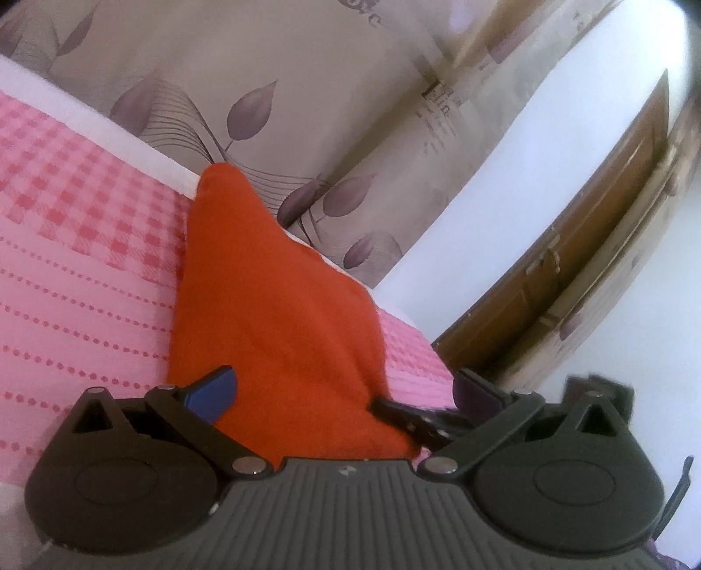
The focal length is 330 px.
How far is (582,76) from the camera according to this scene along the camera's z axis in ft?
1.655

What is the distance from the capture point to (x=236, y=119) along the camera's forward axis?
1.199 ft

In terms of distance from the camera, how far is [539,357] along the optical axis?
1.113 meters

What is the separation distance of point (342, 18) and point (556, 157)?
633mm

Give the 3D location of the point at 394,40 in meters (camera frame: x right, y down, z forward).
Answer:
(0.071, -0.368, 0.374)

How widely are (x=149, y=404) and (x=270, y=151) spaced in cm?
41.0

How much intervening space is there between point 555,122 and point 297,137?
615 millimetres

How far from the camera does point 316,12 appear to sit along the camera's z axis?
30.7cm

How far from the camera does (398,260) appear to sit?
0.663m

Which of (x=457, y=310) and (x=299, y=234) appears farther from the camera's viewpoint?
(x=457, y=310)

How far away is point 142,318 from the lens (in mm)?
149

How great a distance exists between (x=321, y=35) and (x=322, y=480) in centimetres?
46.6

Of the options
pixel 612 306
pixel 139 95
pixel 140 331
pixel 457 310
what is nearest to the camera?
pixel 140 331

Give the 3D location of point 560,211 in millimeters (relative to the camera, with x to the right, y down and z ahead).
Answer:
(638, -235, 799)

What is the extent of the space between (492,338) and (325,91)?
1.053m

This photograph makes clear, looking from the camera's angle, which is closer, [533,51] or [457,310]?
[533,51]

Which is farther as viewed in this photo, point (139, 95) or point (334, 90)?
point (334, 90)

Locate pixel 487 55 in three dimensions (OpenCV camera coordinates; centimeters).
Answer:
(20.7, -34.3, 34.9)

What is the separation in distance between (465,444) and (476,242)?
0.757 meters

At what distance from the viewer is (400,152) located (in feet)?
1.521

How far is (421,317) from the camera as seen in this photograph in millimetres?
847

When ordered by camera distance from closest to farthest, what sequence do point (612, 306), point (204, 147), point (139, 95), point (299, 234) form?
1. point (139, 95)
2. point (204, 147)
3. point (299, 234)
4. point (612, 306)

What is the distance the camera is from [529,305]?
109.7 centimetres
